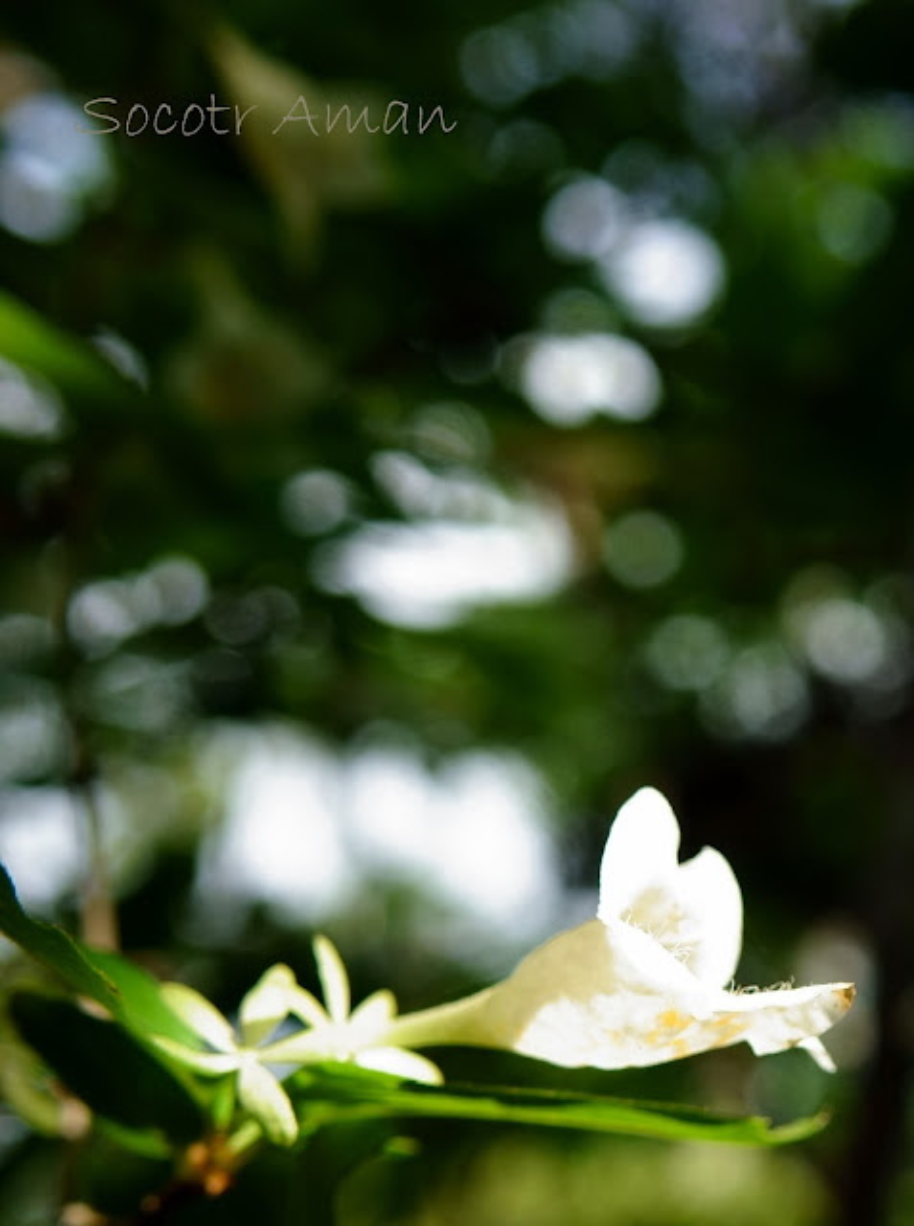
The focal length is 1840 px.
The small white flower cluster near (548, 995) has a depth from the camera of 4.2 inches.
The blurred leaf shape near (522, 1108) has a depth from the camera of 4.1 inches.
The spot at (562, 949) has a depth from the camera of 4.2 inches.
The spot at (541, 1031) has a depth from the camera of 4.2 inches.
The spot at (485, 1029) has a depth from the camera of 4.4 inches.
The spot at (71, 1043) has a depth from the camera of 4.5 inches.
